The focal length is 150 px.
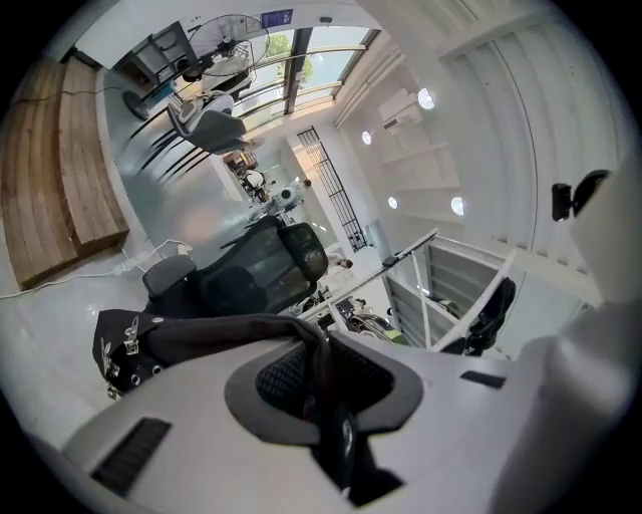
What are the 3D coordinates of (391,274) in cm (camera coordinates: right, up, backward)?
(50.7, -12.6, -102.3)

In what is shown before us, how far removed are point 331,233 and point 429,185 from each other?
4.301m

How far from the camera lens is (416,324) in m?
0.987

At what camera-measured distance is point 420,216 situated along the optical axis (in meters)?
5.152

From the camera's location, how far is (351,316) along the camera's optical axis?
1.022 metres

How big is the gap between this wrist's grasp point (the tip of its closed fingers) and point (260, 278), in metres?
0.806

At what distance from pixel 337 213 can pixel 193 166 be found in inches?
222.47

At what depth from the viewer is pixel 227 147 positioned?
119.8 centimetres

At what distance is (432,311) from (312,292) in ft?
2.380

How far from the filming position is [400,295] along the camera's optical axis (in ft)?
3.337

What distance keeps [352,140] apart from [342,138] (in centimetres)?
43.3

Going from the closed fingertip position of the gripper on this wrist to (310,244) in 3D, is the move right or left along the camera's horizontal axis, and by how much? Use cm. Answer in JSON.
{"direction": "left", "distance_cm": 6.9}

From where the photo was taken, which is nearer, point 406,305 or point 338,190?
point 406,305

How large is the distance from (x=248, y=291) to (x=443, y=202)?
5799 millimetres

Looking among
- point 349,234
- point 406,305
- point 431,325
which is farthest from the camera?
point 349,234

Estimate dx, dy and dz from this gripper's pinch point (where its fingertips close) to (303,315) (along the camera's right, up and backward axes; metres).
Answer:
(-0.125, -0.347, -0.882)

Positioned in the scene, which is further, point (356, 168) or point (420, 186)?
point (356, 168)

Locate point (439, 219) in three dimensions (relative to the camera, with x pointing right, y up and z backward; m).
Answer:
(4.171, 1.317, -4.451)

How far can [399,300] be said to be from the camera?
42.48 inches

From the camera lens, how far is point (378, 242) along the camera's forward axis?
7.203m

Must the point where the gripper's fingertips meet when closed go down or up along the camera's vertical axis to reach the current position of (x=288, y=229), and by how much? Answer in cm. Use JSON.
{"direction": "up", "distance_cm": 20.3}

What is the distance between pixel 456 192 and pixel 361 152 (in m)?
4.022

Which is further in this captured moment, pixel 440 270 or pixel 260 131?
pixel 260 131

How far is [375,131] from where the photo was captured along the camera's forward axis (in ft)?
14.109

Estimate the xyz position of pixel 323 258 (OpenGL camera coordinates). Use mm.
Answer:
(18, -10, -936)

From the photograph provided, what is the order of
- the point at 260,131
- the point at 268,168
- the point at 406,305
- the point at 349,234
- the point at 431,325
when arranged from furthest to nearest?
the point at 349,234
the point at 268,168
the point at 260,131
the point at 406,305
the point at 431,325

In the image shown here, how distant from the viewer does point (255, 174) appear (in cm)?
453.0
